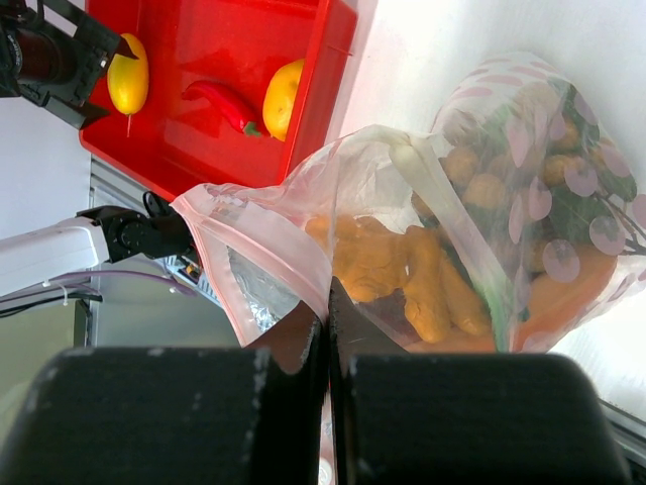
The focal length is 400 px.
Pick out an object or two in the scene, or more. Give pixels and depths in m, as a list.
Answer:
- pink zipper (264, 253): 0.121 m

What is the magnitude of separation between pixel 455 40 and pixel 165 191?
38.4 cm

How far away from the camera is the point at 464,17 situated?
0.371 metres

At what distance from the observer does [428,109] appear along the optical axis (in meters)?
0.401

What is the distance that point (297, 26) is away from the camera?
1.496 ft

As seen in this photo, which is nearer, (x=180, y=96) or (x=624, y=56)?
(x=624, y=56)

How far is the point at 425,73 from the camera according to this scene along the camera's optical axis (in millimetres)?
399

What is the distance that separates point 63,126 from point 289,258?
0.774 metres

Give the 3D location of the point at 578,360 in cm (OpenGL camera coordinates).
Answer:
(24.8, -12.3, -35.3)

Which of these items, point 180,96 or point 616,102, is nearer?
point 616,102

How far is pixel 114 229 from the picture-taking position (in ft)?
1.688

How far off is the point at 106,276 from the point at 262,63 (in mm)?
568

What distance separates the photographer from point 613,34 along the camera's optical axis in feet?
1.018

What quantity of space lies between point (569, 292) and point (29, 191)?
839 mm

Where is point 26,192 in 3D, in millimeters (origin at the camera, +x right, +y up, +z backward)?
(-524, 65, -711)

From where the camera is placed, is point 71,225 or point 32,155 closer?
point 71,225

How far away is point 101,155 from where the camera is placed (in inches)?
22.82

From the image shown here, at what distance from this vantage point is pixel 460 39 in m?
0.375
